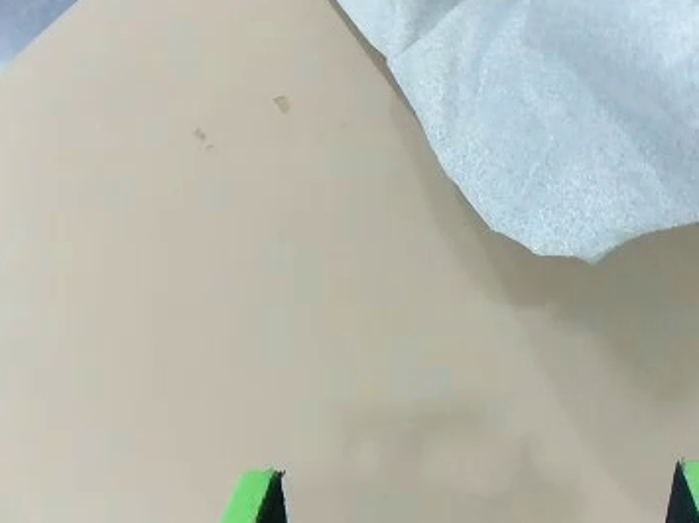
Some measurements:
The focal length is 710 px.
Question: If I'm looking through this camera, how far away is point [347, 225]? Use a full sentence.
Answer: The distance from the camera to point [347, 225] is 41.9 cm.

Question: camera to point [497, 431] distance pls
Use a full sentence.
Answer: From where the picture was taken, point [497, 431] is about 38.1 cm away.

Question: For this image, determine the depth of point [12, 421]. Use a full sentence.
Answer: The depth of point [12, 421] is 46.6 cm.

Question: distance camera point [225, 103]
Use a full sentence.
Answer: From the lens, point [225, 103] is about 45.3 cm away.

